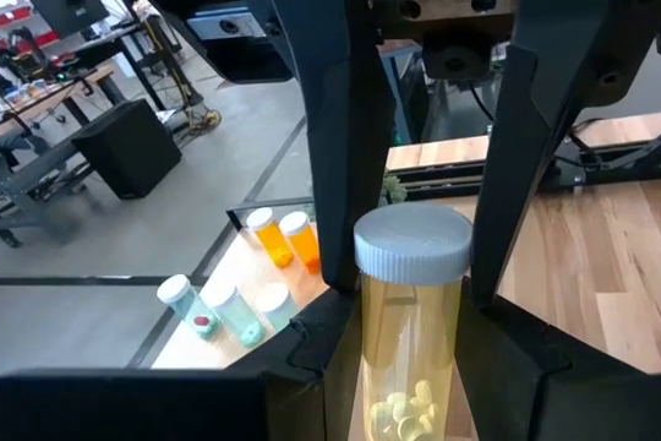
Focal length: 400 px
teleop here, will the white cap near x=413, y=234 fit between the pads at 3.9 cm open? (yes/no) yes
